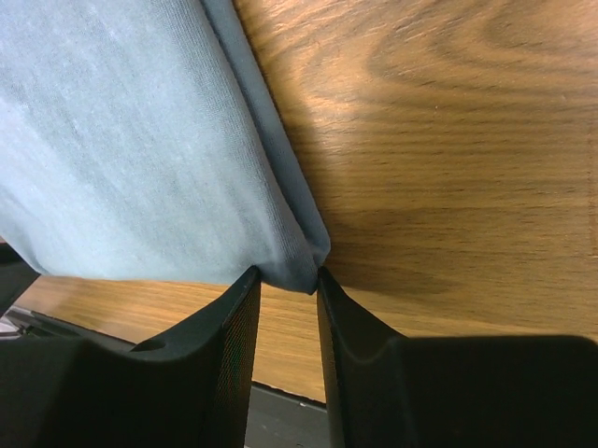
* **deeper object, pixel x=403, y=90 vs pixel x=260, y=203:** pixel x=260, y=203
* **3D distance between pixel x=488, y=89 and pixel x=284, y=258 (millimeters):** 82
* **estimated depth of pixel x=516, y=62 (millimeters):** 78
